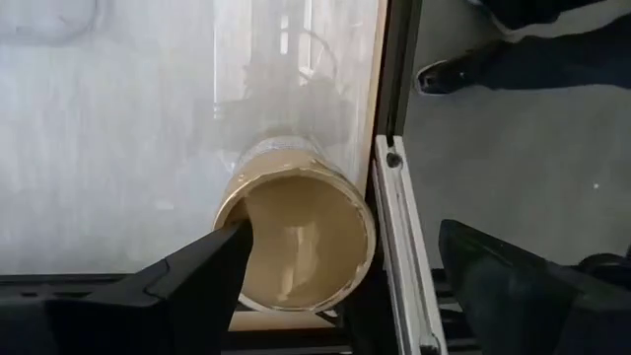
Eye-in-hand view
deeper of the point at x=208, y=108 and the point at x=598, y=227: point at x=598, y=227
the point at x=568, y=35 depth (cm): 69.6
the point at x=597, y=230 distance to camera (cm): 137.9
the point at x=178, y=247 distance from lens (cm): 22.8
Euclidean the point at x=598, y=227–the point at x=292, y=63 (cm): 173.1
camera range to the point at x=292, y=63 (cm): 20.1
